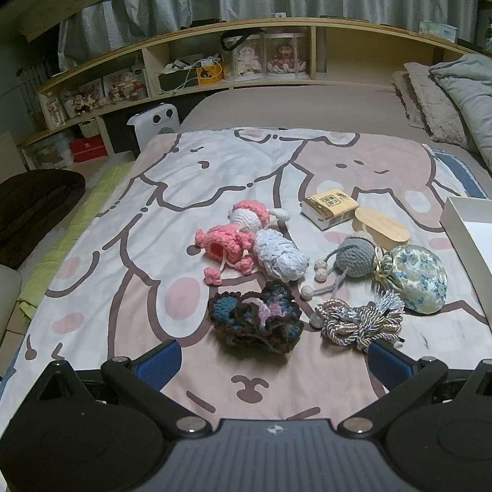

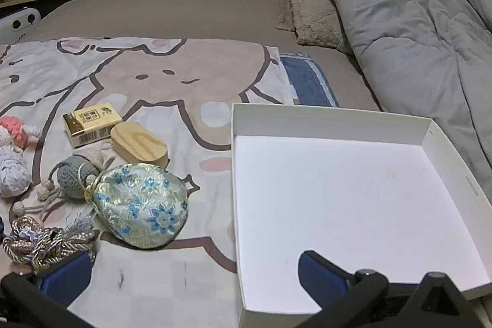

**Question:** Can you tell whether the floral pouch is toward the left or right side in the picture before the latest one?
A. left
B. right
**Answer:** B. right

